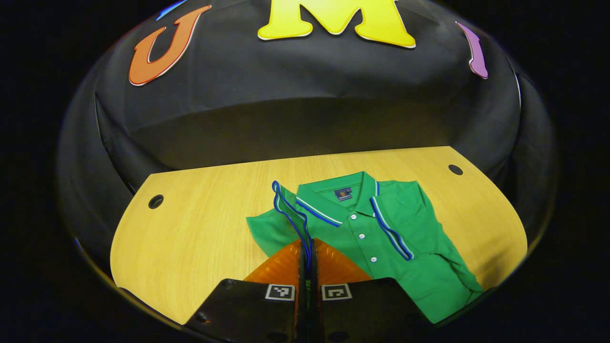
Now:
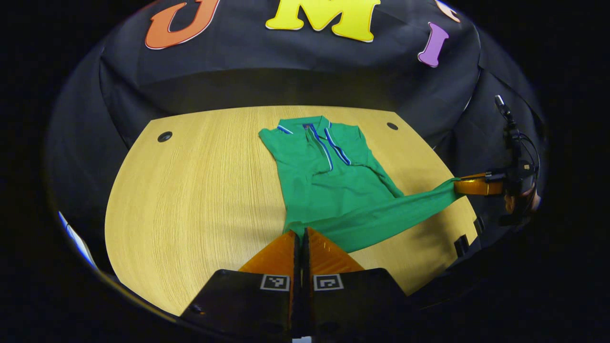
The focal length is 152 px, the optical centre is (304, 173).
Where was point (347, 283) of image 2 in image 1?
on the gripper
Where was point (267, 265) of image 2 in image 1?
on the gripper
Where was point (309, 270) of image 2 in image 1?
on the gripper
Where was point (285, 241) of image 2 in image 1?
on the gripper
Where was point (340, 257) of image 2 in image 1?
on the gripper
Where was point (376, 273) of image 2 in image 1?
on the gripper
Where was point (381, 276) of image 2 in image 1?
on the gripper
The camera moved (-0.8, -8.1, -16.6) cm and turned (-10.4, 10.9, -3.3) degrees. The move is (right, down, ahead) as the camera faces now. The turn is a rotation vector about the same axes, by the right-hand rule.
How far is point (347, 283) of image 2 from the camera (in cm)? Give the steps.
In image 1: it moves with the camera, so can't triangulate
Depth by eye ≈ 5.6 cm
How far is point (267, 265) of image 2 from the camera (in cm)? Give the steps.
In image 1: it moves with the camera, so can't triangulate
Depth by eye ≈ 8.2 cm
